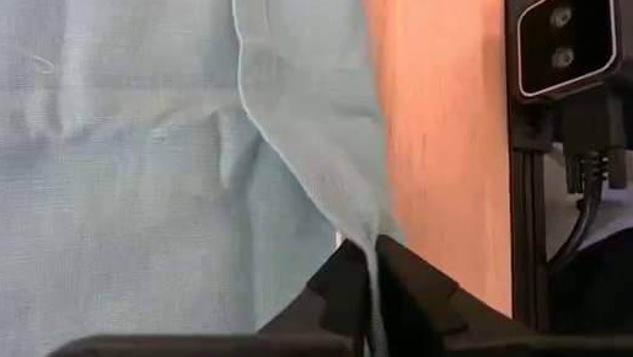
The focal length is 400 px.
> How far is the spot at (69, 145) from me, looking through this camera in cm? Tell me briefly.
Roughly 13.3 cm.
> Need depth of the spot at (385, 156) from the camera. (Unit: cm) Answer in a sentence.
I'd say 16.3 cm.
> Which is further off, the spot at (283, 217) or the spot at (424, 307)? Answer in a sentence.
It's the spot at (283, 217).
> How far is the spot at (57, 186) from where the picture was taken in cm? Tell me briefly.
Roughly 13.1 cm.
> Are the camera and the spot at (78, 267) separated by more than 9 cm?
yes
